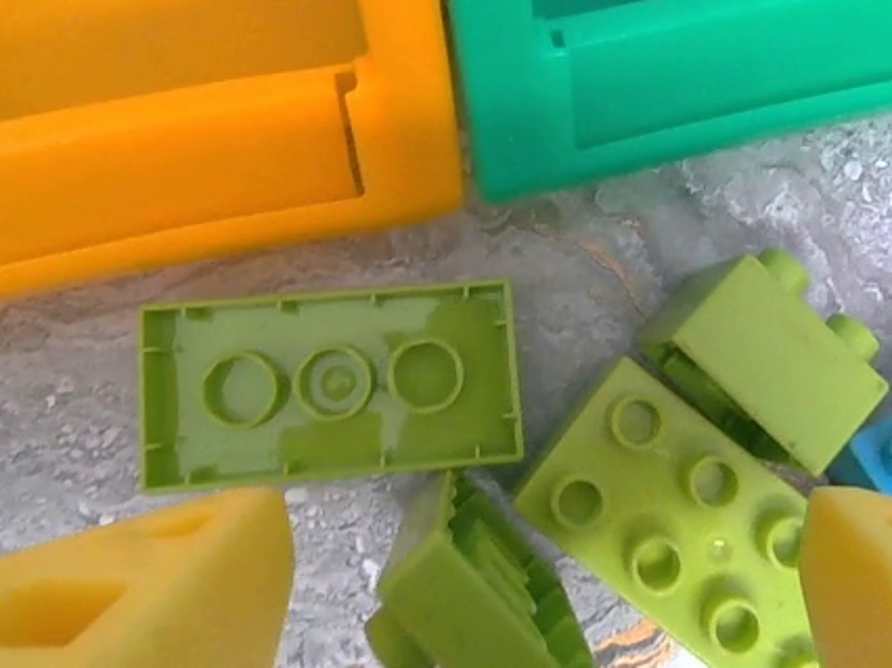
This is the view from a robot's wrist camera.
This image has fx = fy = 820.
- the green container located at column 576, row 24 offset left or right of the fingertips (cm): right by 0.4
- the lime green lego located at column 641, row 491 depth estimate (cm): 13.6
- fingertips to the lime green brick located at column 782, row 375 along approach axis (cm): 3.7
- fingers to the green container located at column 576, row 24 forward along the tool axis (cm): 5.0
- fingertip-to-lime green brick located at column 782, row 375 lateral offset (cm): right by 3.7
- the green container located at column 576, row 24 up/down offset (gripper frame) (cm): up by 4.7
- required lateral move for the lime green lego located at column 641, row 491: right
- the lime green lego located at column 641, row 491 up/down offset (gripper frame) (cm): down by 2.7
